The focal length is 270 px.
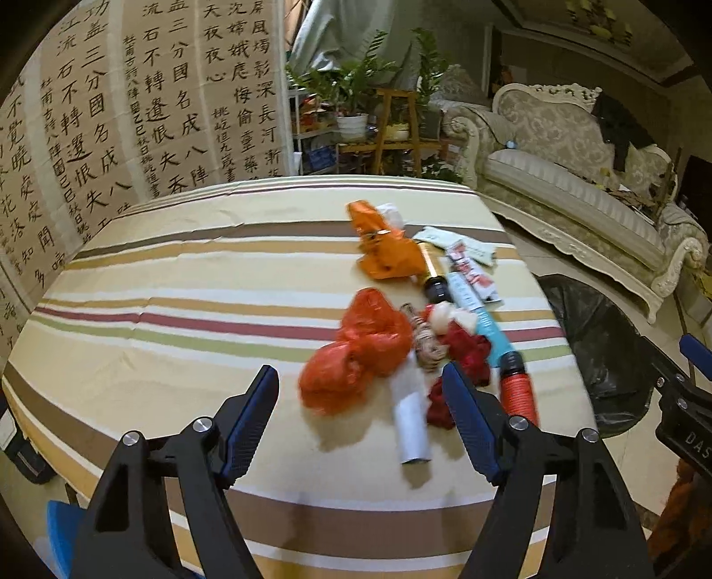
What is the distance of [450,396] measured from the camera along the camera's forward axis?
0.100 metres

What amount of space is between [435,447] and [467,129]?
5.599 feet

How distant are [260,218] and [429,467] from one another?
0.337m

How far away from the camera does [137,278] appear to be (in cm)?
25.2

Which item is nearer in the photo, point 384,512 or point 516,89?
point 384,512

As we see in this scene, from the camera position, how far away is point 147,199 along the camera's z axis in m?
0.679

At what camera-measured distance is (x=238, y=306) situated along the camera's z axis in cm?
22.1

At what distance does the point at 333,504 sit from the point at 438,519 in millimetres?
59

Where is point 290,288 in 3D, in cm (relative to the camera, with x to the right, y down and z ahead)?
(-6.1, -1.0, 23.7)

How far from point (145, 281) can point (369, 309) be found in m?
0.273

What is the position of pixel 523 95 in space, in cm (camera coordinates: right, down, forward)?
(126.6, -157.2, 137.1)

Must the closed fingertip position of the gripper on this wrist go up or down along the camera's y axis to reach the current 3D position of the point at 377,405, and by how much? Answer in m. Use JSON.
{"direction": "down", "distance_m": 0.031}

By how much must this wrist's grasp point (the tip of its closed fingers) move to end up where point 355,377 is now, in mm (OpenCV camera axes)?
(-2, 9, 19)

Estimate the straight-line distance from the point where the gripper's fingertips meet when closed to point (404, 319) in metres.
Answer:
0.050

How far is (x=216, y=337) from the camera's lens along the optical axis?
0.646ft

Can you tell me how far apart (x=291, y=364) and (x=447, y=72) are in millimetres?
3714

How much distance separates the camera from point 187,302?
22.4cm

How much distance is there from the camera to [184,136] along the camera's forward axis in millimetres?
660

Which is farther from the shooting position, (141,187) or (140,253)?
(141,187)

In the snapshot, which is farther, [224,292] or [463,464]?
[224,292]

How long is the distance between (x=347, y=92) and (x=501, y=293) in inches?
50.86

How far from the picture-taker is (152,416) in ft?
0.468

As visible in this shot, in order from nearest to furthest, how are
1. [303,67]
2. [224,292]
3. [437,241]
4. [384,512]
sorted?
[384,512], [224,292], [437,241], [303,67]

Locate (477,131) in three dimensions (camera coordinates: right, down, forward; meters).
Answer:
(0.691, -0.986, 1.267)

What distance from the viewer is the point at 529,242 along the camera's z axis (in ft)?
4.680

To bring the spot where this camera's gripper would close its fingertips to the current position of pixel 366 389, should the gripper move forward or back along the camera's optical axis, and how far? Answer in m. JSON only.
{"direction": "forward", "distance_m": 0.039}

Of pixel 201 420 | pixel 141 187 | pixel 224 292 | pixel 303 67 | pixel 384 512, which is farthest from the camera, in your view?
pixel 303 67
